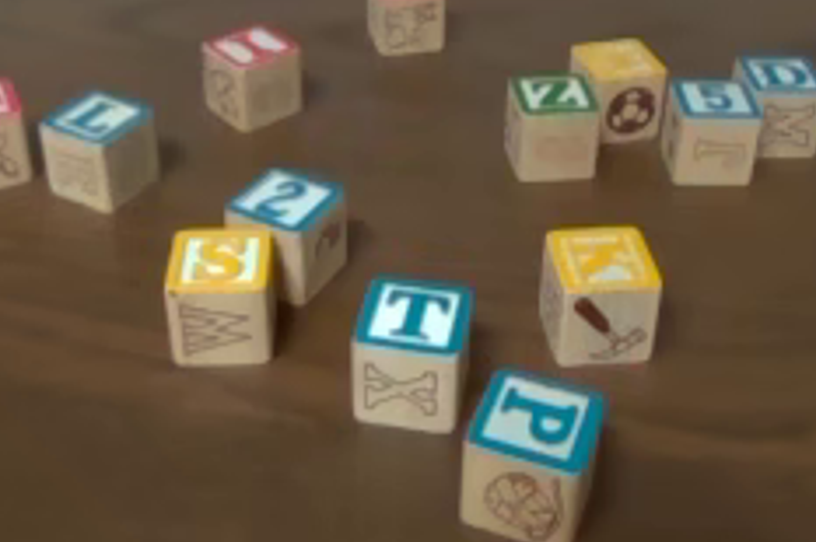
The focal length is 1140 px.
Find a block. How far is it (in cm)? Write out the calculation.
Position in the image: (541, 417)
Edge pixels: (509, 535), (548, 379)
Apparent span = sqrt((548 - 509)^2 + (535 - 379)^2) = 161 px
Actual span ≈ 4.1 cm
Distance = focal length * actual span / apparent span = 1140 * 4.1 / 161 = 29.0 cm
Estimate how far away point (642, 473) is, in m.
0.313
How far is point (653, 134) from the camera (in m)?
0.450
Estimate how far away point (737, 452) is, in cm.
32.1
